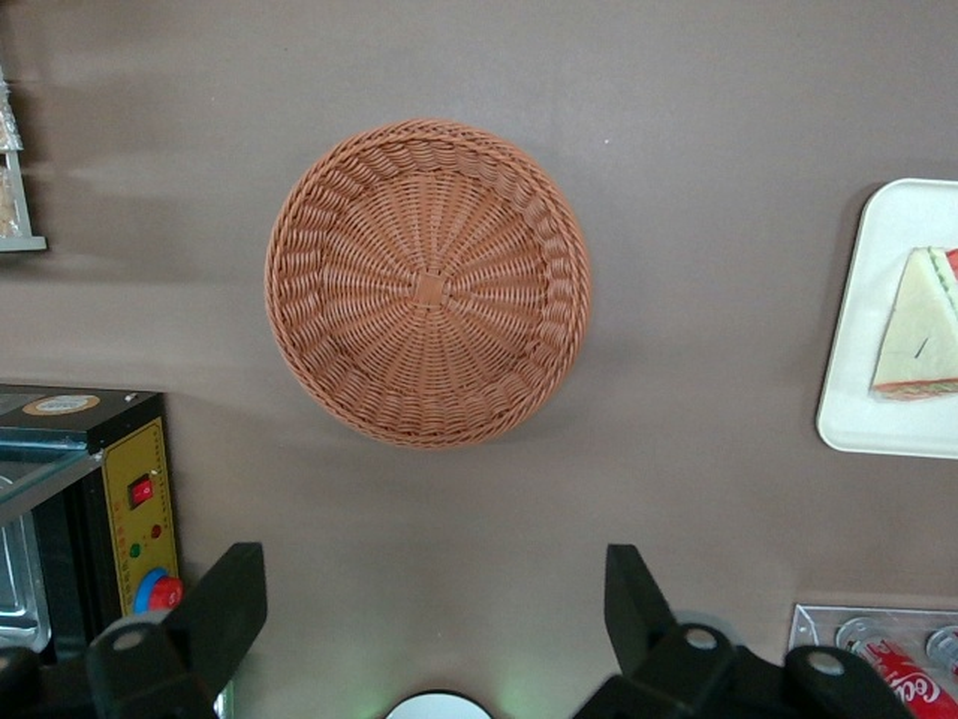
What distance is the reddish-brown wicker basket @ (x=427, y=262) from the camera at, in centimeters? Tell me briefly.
Approximately 55.8 cm.

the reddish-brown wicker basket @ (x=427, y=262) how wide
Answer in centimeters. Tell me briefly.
Close to 28.9 cm.

